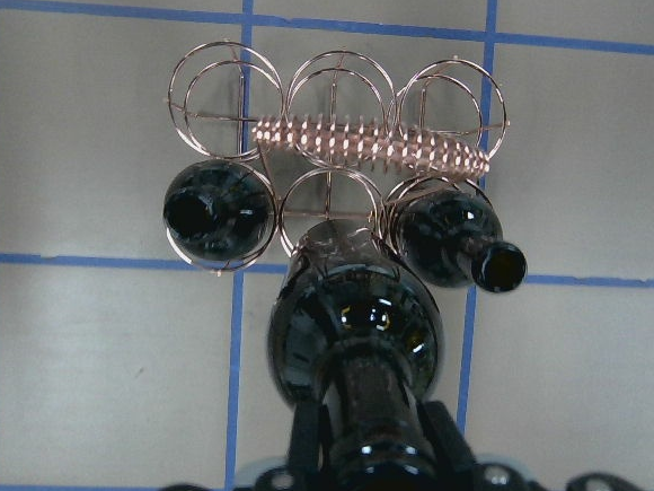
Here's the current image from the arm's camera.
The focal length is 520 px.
Q: I'm checking: the point at 449,392 further than 0.3 meters from the camera?
a) No b) Yes
A: b
Q: i need the depth for the point at 361,281
a) 0.05 meters b) 0.10 meters c) 0.19 meters
A: c
Q: The point at 196,483 to the point at 449,392, how far?
a) 0.28 meters b) 0.58 meters
A: a
Q: I'd like the distance from the camera to the point at 277,86.
a) 0.49 meters b) 0.35 meters
A: a
Q: For this image, determine the depth of the point at 173,115.
a) 0.31 meters b) 0.80 meters c) 0.50 meters
A: c
Q: Estimate, in the real 3D scene, the distance from the point at 277,86 to the point at 37,155.
a) 0.24 meters b) 0.43 meters
A: a
Q: distance camera the point at 196,483
a) 0.54 meters b) 0.26 meters c) 0.37 meters
A: a
